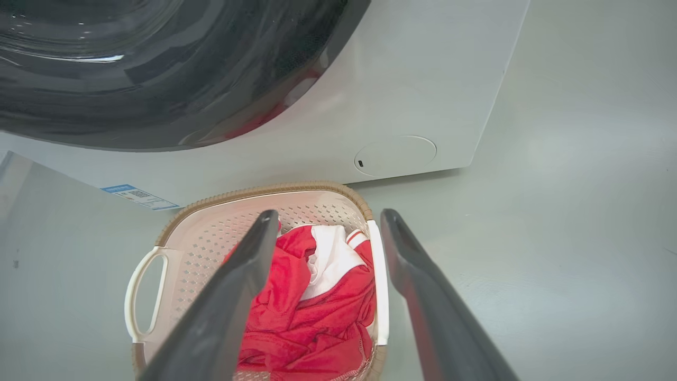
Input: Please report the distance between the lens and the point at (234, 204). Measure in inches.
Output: 14.0in.
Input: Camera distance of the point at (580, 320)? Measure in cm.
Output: 30.1cm.
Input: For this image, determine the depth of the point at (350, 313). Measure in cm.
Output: 32.0cm.
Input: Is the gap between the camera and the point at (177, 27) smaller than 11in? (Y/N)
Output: Y.
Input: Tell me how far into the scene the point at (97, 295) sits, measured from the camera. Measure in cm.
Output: 55.7cm.
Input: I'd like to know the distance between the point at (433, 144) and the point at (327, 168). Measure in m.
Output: 0.152m.
